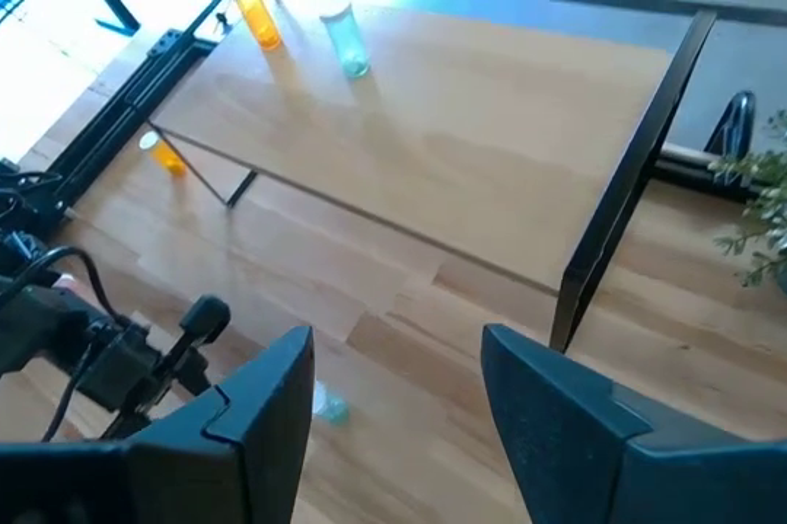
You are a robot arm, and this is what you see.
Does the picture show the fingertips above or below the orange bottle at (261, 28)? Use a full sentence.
In the picture, the fingertips are below the orange bottle at (261, 28).
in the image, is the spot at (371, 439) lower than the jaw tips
Yes.
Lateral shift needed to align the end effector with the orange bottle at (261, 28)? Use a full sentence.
The sideways correction needed to align the end effector with the orange bottle at (261, 28) is 10 centimetres left.
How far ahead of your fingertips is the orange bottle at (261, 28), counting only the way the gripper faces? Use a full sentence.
To be level with the orange bottle at (261, 28), the gripper must still advance 39 centimetres.
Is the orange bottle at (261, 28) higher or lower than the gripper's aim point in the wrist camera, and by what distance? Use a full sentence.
The gripper's vertical error to the orange bottle at (261, 28), expressed in its own frame, is 11 centimetres up.
